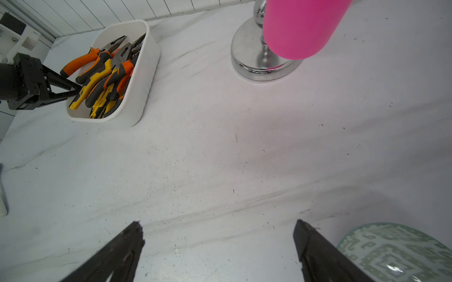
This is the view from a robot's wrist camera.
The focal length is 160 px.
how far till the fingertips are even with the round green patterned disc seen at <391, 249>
4.8 centimeters
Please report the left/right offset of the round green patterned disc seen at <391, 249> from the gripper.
Right by 19.3 centimeters
